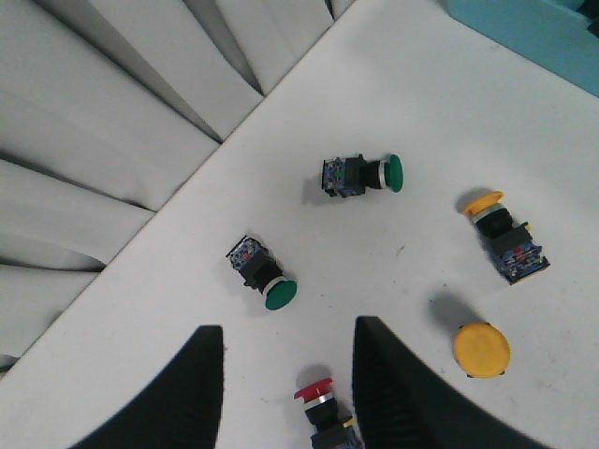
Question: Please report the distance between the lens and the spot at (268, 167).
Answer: About 53.1 centimetres

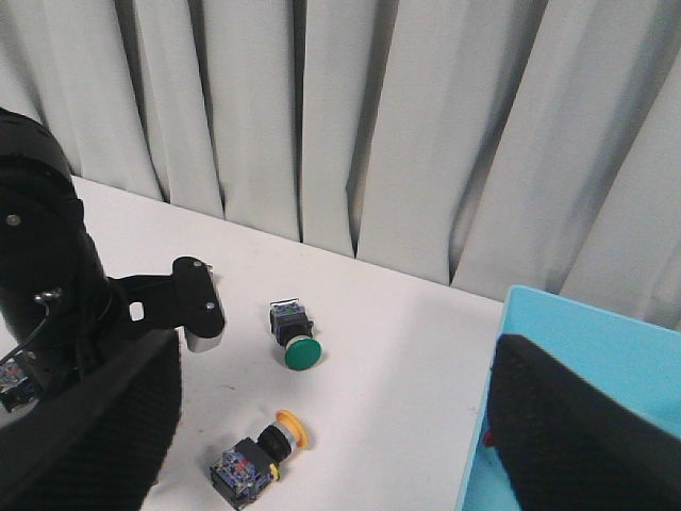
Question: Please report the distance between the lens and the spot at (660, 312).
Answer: About 58.2 centimetres

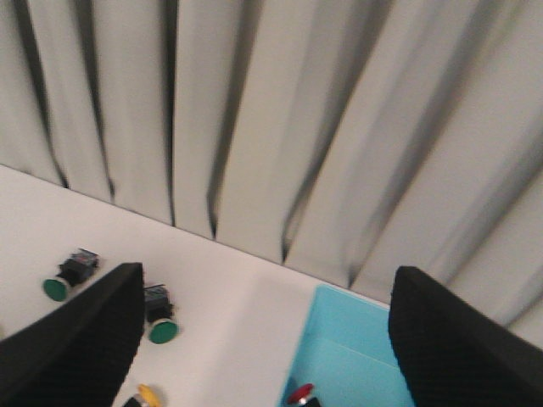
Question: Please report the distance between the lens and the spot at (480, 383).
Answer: About 7.3 centimetres

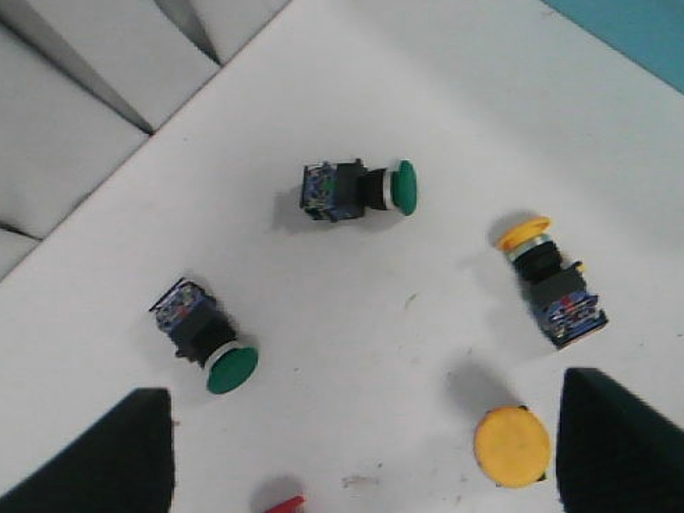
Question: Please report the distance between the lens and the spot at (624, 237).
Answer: About 43.4 centimetres

